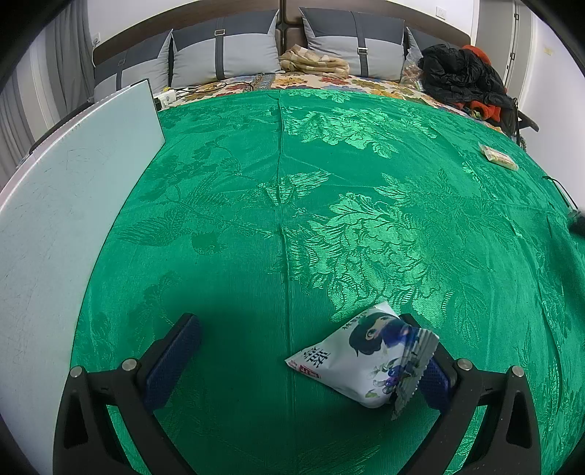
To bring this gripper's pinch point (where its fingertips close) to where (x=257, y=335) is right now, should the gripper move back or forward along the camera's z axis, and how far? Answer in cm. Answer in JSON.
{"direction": "back", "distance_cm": 2.2}

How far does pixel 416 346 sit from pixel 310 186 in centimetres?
14.2

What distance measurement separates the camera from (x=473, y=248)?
0.14 meters

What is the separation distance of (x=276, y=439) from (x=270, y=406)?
0.057ft

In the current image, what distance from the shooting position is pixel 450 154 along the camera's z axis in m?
0.23

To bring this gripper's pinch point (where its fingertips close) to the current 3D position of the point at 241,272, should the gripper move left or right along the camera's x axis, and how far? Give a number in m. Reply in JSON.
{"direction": "left", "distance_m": 0.031}

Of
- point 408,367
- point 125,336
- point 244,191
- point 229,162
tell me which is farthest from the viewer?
point 229,162

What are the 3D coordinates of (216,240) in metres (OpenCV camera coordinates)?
(-0.052, -0.007, 0.144)

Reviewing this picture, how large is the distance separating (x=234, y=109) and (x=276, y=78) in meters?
0.66

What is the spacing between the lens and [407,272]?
5.11 inches

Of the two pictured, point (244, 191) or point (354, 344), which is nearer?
point (354, 344)

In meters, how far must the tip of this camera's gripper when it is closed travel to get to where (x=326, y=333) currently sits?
0.03

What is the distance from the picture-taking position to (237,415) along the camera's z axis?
0.273 ft

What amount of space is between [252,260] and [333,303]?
54mm

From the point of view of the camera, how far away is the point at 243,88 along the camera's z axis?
632 millimetres

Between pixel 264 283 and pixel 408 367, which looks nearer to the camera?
pixel 408 367

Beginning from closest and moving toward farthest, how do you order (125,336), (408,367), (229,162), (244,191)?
(408,367) < (125,336) < (244,191) < (229,162)

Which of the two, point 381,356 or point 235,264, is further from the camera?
point 235,264

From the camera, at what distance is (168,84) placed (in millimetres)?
783

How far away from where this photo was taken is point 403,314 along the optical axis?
107mm

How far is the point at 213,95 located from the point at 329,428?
873mm

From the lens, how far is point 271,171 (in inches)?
7.45

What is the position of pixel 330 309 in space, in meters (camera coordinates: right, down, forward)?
(0.019, 0.031, 0.117)

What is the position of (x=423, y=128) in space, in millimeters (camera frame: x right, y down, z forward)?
(202, -194, 274)

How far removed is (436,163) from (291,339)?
0.24 metres

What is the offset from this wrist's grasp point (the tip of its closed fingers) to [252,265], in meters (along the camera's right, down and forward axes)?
(-0.025, -0.026, 0.002)

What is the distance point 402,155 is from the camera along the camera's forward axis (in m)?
0.21
